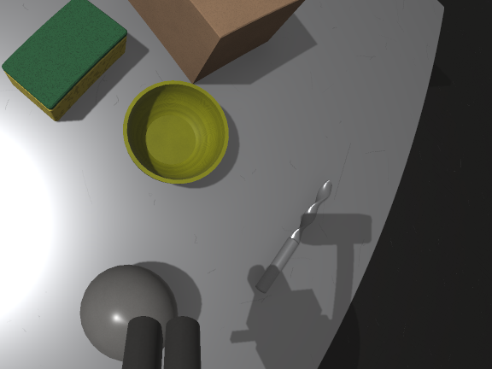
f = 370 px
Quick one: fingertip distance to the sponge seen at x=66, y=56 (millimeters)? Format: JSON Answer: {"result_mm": 221}
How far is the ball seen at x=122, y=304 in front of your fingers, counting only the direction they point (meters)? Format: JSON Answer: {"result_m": 0.076}
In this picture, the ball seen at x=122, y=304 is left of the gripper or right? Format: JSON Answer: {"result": "left"}
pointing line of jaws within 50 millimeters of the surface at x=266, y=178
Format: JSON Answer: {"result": false}
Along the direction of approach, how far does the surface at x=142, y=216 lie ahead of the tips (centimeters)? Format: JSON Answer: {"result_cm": 16.6}
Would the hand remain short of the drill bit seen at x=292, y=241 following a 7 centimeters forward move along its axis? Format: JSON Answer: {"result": true}
